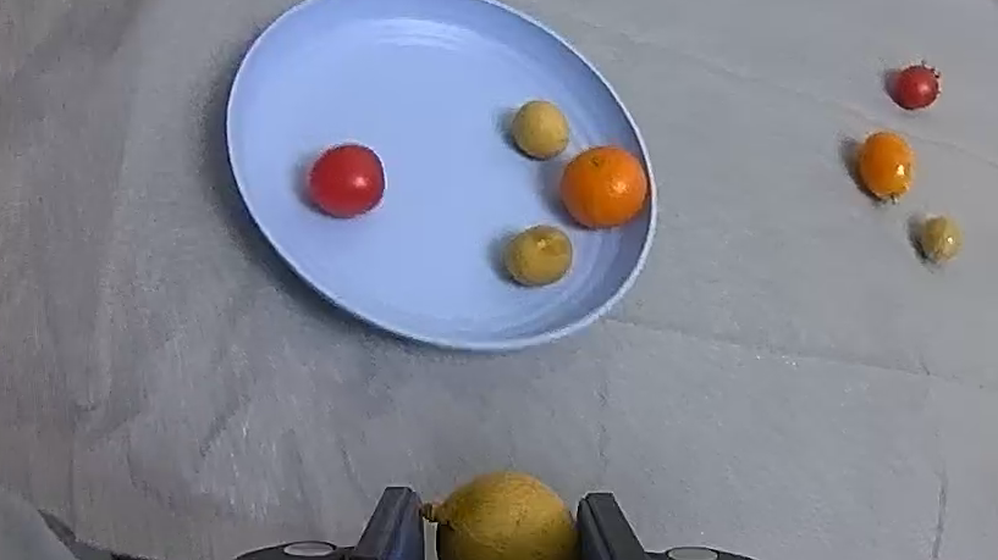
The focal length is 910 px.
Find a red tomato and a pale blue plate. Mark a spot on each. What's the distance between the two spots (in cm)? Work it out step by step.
Red tomato: pixel (343, 184), depth ≈ 35.9 cm
Pale blue plate: pixel (418, 73), depth ≈ 41.9 cm
Difference across the image ≈ 6.4 cm
Depth difference = 41.9 − 35.9 = 6.0 cm
Straight-line distance = √(difference across the image² + depth difference²) = √(6.4² + 6.0²) = 8.8 cm
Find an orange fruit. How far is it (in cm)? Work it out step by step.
Position in the image: (601, 189)
Opposite edges: (560, 186), (648, 186)
Size in pixels = 648 − 560 = 88 px
True size ≈ 4.0 cm
Depth = focal length × true size / size in pixels = 910 × 4.0 / 88 = 41.4 cm
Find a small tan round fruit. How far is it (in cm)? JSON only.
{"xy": [540, 128], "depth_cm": 41.4}
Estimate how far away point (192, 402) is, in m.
0.320
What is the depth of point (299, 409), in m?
0.335
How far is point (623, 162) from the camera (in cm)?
40.1
